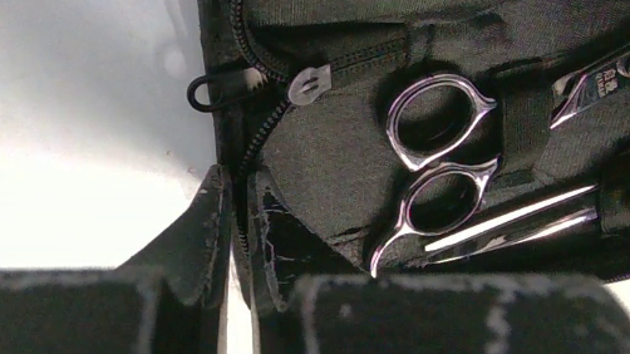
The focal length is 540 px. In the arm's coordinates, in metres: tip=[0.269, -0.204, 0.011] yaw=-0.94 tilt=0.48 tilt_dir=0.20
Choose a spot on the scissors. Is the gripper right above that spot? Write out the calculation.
Scissors: pixel (628, 67)
Going straight down, the gripper lands at: (239, 169)
Error right in the picture ≈ 0.111 m
Error up in the picture ≈ 0.027 m
Picture right, in the arm's axes = (cos(yaw), sin(yaw)) = (cos(-0.94), sin(-0.94)) = (0.590, -0.808)
Picture up, in the arm's axes = (-sin(yaw), cos(yaw)) = (0.808, 0.590)
Move = error right · picture right + error up · picture up = 0.111 · (0.590, -0.808) + 0.027 · (0.808, 0.590) = (0.087, -0.074) m
Goal = tip + move = (0.269, -0.204) + (0.087, -0.074) = (0.356, -0.278) m
Length of the move = √(0.087² + (-0.074)²) = 0.114 m
Lined up (within 0.02 m)? 0.114 ≥ 0.02, so no
